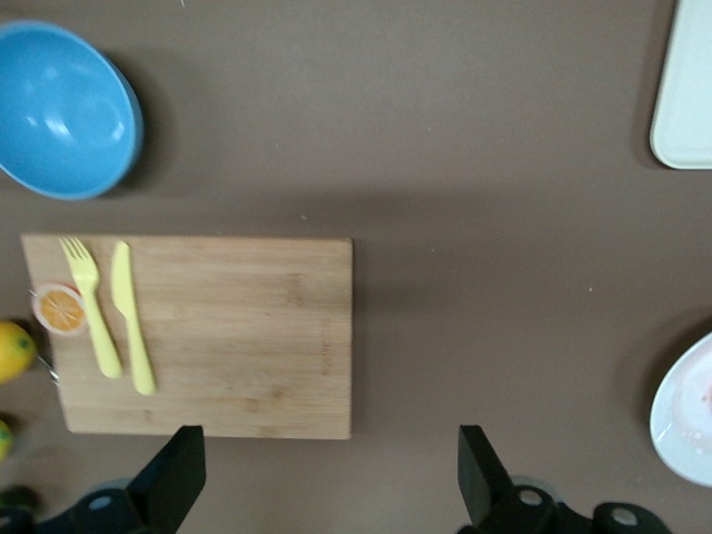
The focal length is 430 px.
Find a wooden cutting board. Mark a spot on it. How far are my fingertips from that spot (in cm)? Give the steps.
Where the fingertips would meet: at (332, 434), depth ≈ 16.4 cm
Wooden cutting board: at (223, 333), depth ≈ 45.9 cm
Forward = object depth - fingertip depth = 45.9 - 16.4 = 29.5 cm
Right of the fingertips ≈ -13.5 cm
Down from the fingertips ≈ 0.3 cm
Straight-line distance = sqrt(forward^2 + right^2 + down^2) = sqrt(29.5^2 + (-13.5)^2 + 0.3^2) = 32.4 cm
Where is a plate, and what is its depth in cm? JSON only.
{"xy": [683, 429], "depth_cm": 48.9}
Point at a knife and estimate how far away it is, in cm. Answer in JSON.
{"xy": [130, 317], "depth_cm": 45.1}
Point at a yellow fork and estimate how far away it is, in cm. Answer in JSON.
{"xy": [95, 306], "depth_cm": 44.2}
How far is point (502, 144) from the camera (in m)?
0.408
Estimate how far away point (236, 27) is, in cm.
37.9
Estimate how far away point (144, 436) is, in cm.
51.8
